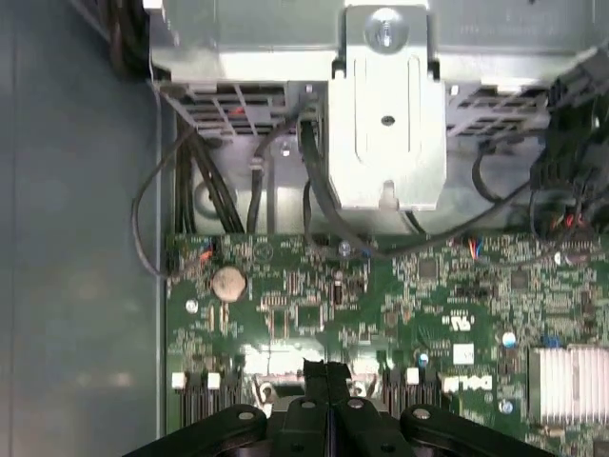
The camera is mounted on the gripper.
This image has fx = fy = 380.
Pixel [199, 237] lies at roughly 0.236 m from the camera.
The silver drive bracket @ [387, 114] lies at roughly 0.155 m from the camera.
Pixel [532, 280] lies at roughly 0.237 m from the camera.
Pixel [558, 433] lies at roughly 0.234 m from the camera.
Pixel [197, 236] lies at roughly 0.236 m from the camera.
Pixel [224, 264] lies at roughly 0.235 m from the camera.
